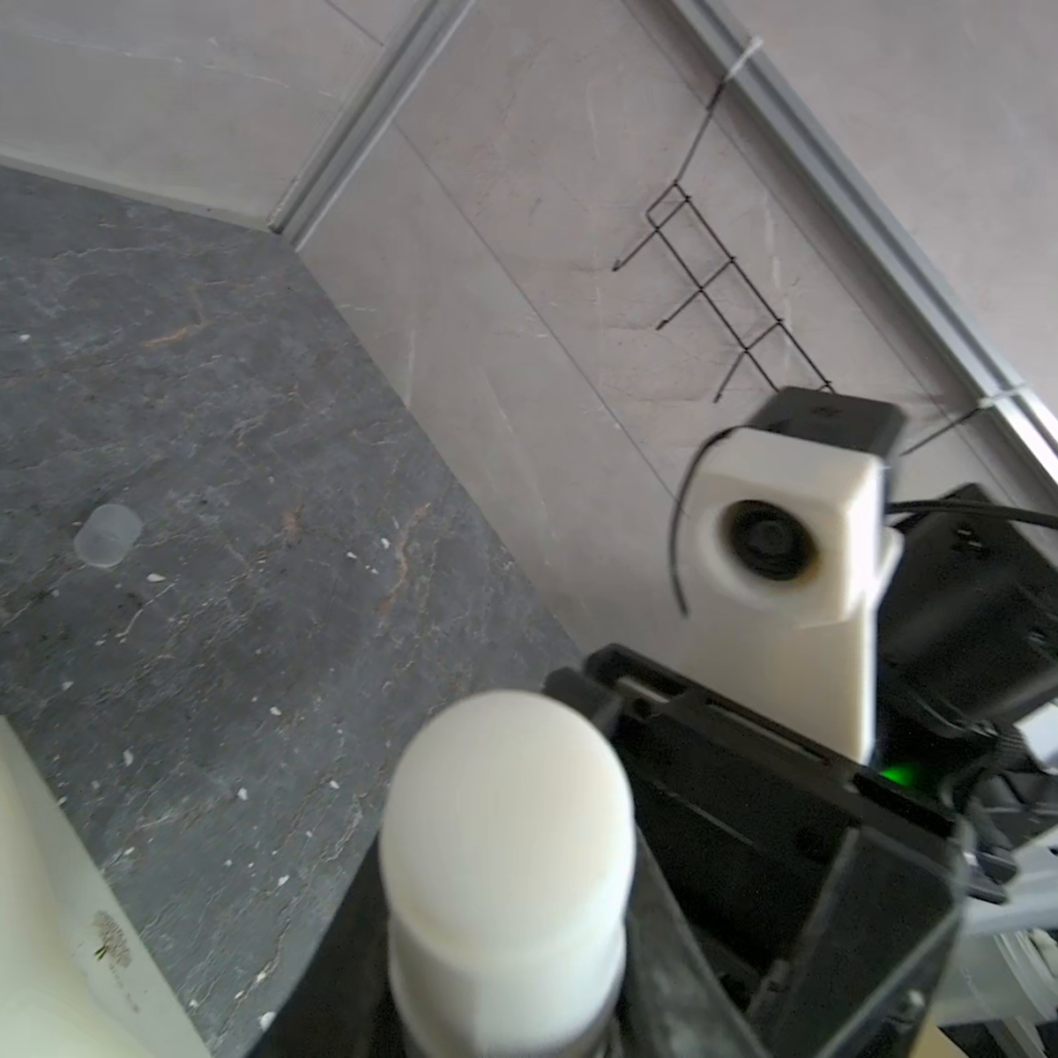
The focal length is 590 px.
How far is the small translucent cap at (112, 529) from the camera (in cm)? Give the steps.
Real span: about 3.9 cm
Opposite edges: (85, 565), (129, 509)
Span in pixels = sqrt((129 - 85)^2 + (565 - 509)^2) = 71 px
Distance = focal length * real span / span in pixels = 590 * 3.9 / 71 = 32.4 cm
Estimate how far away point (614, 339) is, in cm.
66.8
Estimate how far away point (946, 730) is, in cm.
19.0
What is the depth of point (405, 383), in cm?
77.5
